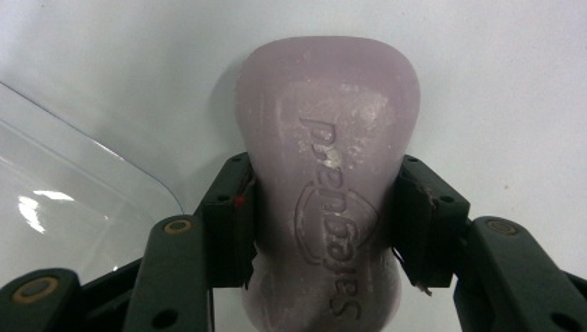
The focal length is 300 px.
[request] Range to the surface at column 458, row 127? Answer in m. Return JSON.
[reply] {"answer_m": 0.106}
[request] Range to the surface at column 319, row 287? Answer in m. Return JSON.
[reply] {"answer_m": 0.072}
[request] Range to the surface at column 67, row 17? Answer in m. Return JSON.
[reply] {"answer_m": 0.094}
[request] Range to the surface at column 272, row 15? Answer in m. Return JSON.
[reply] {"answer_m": 0.096}
[request] Range to the surface at column 266, row 33? Answer in m. Return JSON.
[reply] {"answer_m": 0.097}
[request] Range to the surface at column 154, row 72? Answer in m. Return JSON.
[reply] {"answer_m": 0.099}
[request] What's the depth of the surface at column 478, row 210 in this frame? Answer in m. Return JSON.
[reply] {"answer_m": 0.113}
[request] Distance of the surface at column 67, row 17 relative to the surface at column 458, row 127? Answer in m. Return JSON.
[reply] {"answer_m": 0.135}
